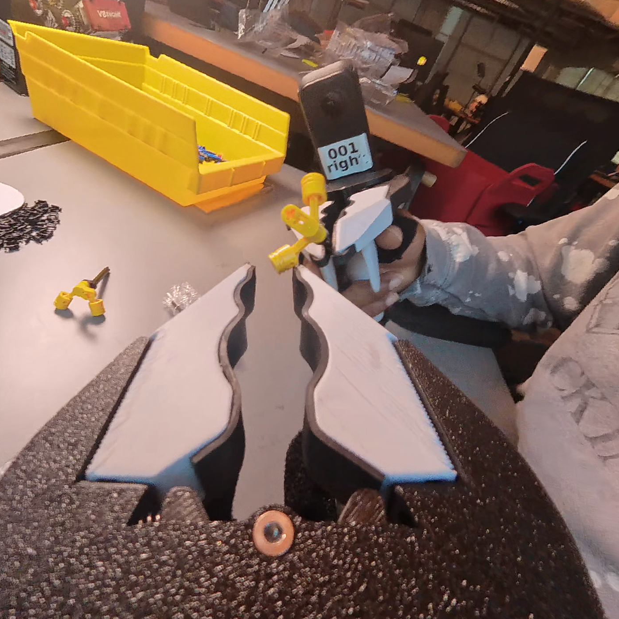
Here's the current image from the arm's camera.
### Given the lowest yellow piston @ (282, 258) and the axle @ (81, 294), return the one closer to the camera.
The lowest yellow piston.

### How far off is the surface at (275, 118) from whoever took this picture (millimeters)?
Roughly 515 millimeters.

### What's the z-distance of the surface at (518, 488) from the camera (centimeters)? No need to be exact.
Roughly 7 centimeters.

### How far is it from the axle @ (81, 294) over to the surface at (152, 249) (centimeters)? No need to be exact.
Roughly 11 centimeters.

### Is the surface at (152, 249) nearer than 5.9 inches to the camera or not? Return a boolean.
False

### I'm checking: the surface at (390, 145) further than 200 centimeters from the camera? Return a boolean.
False

